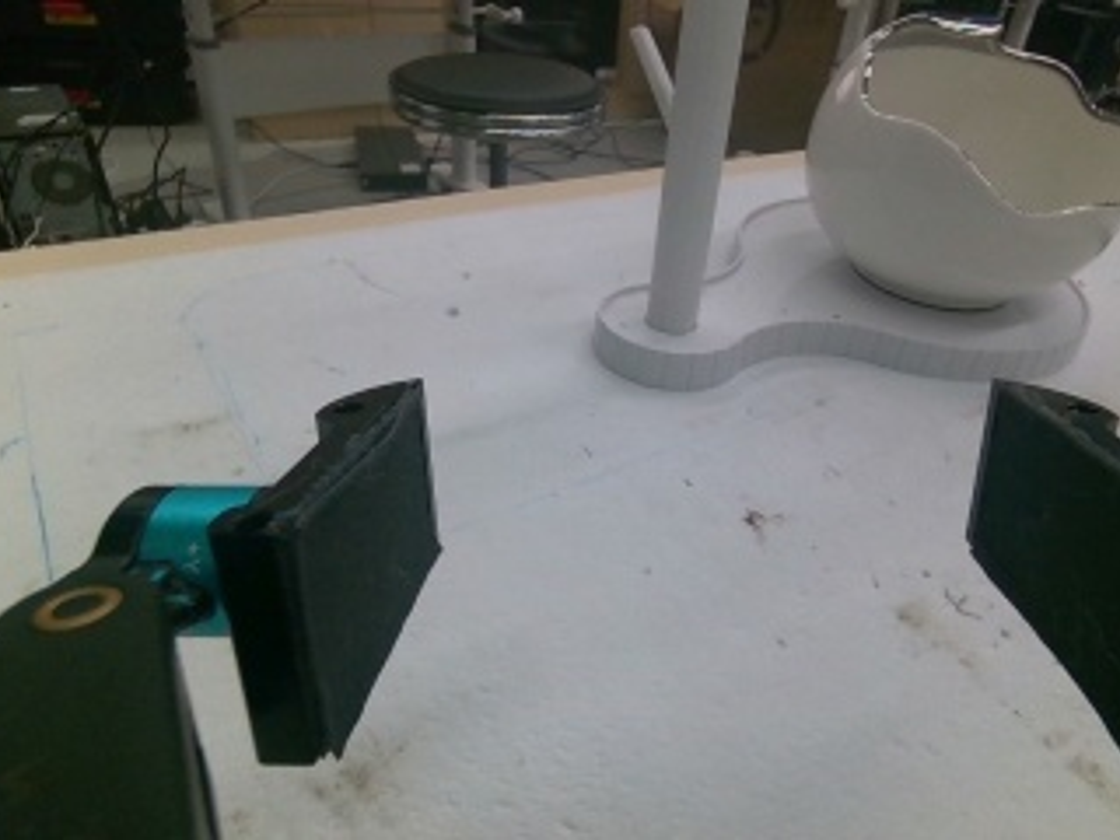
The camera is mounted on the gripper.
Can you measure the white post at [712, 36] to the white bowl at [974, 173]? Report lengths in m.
0.111 metres
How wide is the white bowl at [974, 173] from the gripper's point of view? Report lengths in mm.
126 millimetres
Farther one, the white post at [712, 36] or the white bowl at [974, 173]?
the white bowl
